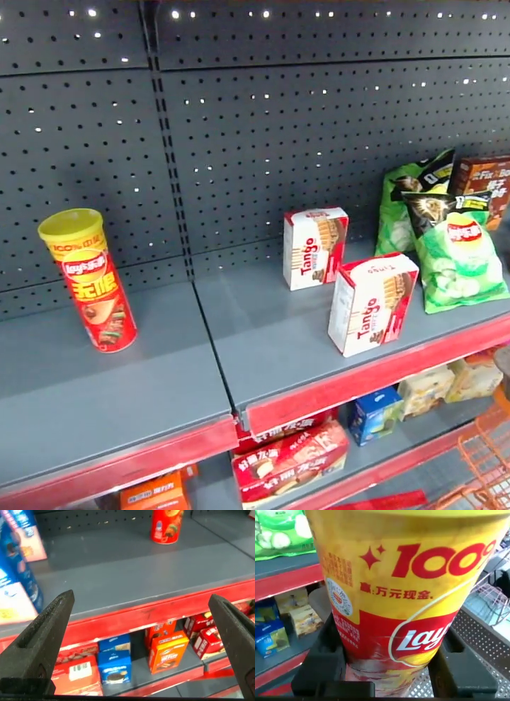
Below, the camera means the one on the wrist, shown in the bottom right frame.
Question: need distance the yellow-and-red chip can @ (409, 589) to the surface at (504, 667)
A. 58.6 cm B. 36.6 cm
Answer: A

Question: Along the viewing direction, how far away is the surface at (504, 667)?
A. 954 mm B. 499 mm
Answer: B

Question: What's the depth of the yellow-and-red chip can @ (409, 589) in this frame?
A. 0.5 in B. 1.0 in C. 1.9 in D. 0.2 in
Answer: C

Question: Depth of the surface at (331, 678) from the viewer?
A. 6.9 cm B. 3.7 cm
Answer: A

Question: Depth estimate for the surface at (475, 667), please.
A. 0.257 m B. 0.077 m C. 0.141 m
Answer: B

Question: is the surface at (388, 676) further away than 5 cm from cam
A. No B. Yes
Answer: B

